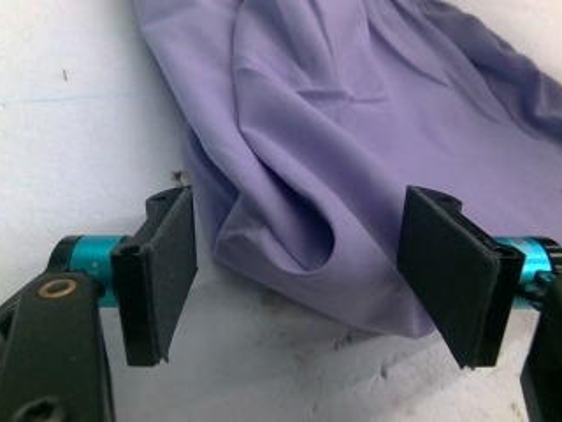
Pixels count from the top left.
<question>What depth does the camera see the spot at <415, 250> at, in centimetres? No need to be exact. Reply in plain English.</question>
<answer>The estimated depth of the spot at <415, 250> from the camera is 9 centimetres.</answer>
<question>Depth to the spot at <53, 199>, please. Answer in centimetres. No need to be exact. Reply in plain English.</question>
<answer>The spot at <53, 199> is at a depth of 11 centimetres.</answer>
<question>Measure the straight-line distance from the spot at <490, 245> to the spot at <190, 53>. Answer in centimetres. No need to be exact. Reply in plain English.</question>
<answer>The actual distance between the spot at <490, 245> and the spot at <190, 53> is close to 10 centimetres.</answer>
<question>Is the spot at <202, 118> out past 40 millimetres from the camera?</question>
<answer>Yes</answer>
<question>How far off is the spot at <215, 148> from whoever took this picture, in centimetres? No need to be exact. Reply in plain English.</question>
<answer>The z-distance from the camera to the spot at <215, 148> is 10 centimetres.</answer>
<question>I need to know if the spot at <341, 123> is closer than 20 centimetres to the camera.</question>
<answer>Yes</answer>
